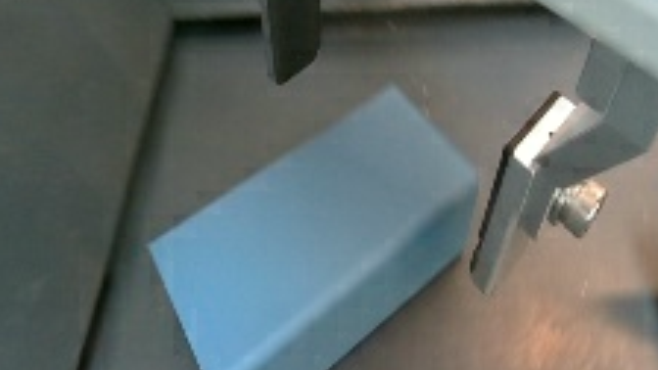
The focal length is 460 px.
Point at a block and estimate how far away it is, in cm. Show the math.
Position in the image: (289, 271)
Edge pixels: (192, 345), (469, 163)
Size in the image = √((469 − 192)² + (345 − 163)²) = 331 px
True size ≈ 10.0 cm
Distance = focal length × true size / size in the image = 460 × 10.0 / 331 = 13.9 cm
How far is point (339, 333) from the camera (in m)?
0.15
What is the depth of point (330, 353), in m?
0.15
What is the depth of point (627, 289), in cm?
17.3
